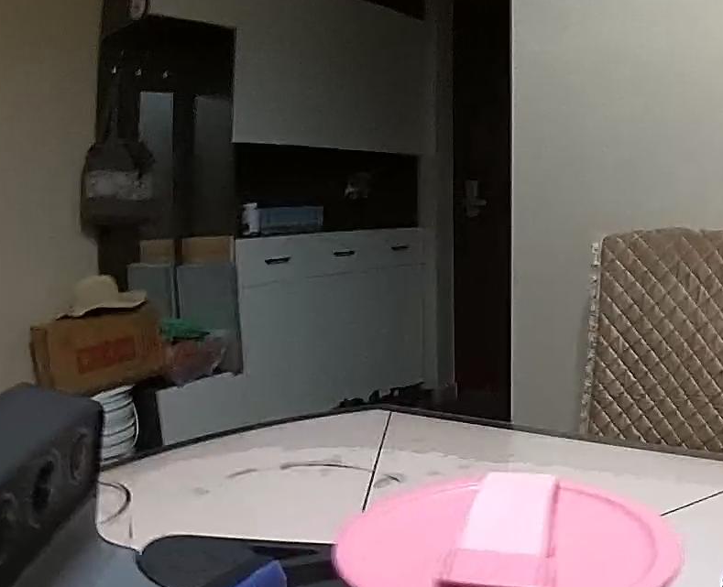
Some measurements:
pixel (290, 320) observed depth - 2.60 m
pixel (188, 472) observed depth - 0.61 m
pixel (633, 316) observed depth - 1.18 m
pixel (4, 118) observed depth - 2.02 m
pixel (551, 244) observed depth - 1.44 m
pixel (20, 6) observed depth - 2.00 m
